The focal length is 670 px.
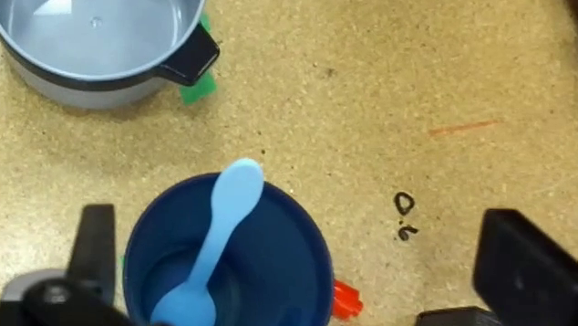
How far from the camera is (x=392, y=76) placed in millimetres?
453

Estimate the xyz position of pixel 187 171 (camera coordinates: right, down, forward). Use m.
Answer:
(-0.061, 0.005, 0.398)

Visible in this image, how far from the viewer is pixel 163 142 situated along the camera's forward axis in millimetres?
398

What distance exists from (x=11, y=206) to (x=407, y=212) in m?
0.238

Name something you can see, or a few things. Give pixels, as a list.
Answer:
- whole spoon (220, 237)

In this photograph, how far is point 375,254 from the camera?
41.7cm

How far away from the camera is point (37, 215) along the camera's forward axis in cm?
36.5

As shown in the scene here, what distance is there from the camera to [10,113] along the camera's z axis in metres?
0.375

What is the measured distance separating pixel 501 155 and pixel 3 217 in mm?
313

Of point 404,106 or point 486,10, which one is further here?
point 486,10

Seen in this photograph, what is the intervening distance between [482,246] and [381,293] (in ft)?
0.814

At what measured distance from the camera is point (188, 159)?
15.75 inches

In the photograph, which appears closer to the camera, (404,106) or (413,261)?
(413,261)

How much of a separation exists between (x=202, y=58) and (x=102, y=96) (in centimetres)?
6.0

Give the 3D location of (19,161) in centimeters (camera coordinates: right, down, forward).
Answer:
(-15.6, -0.1, 37.0)

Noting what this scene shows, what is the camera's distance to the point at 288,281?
287 mm

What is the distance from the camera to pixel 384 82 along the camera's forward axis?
45.0 centimetres
